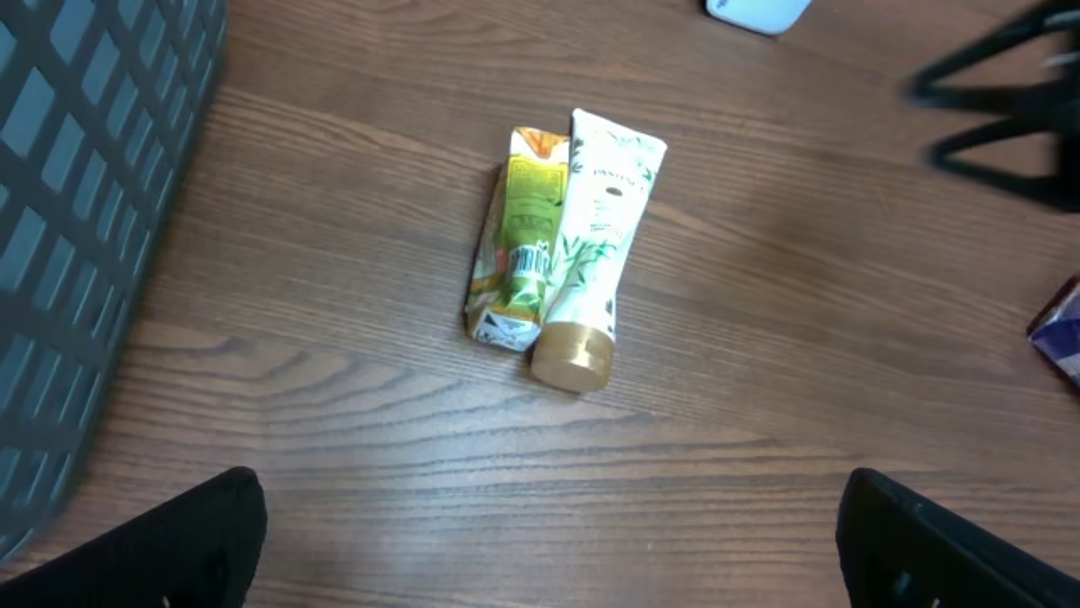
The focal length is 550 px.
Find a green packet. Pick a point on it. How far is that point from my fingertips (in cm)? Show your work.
Where the fingertips would meet: pixel (536, 499), depth ≈ 9.5 cm
Green packet: pixel (512, 271), depth ≈ 31.0 cm
Ahead = object depth - fingertip depth = 31.0 - 9.5 = 21.5 cm
Right of the fingertips ≈ -1.6 cm
Down from the fingertips ≈ -5.3 cm
Distance = sqrt(ahead^2 + right^2 + down^2) = sqrt(21.5^2 + (-1.6)^2 + (-5.3)^2) = 22.2 cm
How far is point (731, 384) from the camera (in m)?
0.394
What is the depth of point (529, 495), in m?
0.333
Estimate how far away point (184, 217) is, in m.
0.328
